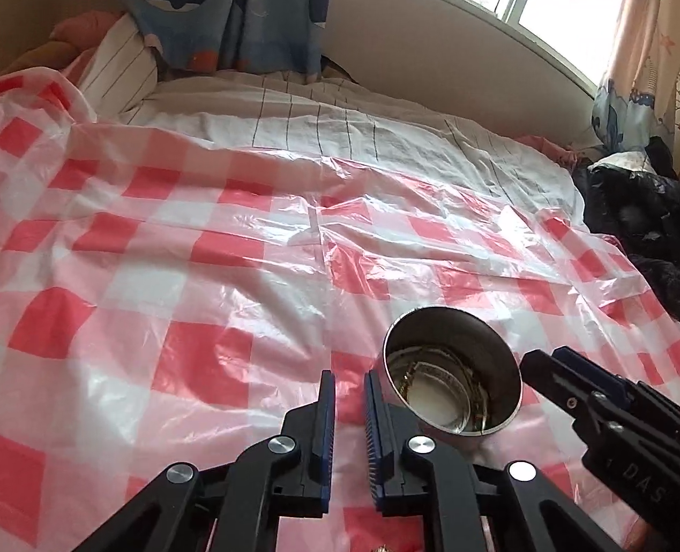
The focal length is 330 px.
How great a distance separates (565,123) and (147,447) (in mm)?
1466

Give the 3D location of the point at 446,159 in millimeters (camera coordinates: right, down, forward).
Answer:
(216, -241, 624)

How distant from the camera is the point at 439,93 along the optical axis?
2.869ft

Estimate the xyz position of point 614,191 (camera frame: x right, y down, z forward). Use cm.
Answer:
(64.6, -21.5, 56.5)

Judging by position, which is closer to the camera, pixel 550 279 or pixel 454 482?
pixel 454 482

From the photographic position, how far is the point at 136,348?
167 millimetres

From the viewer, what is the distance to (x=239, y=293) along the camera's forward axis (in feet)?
0.75

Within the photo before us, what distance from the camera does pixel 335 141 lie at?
54.1cm

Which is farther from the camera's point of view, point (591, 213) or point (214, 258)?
point (591, 213)

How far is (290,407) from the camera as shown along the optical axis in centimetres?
18.2

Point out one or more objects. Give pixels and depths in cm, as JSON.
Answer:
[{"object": "steel bowl", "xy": [452, 372], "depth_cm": 22.4}, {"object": "red-and-white checked sheet", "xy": [144, 249], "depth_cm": 22.7}]

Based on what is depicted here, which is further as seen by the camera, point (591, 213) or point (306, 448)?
point (591, 213)

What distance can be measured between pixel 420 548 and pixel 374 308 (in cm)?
18.4

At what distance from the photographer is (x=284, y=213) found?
13.33 inches

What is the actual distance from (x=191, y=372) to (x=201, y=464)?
0.06m

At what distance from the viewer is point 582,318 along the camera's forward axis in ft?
1.05

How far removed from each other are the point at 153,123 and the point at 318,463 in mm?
575

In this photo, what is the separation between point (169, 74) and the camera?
0.58 m
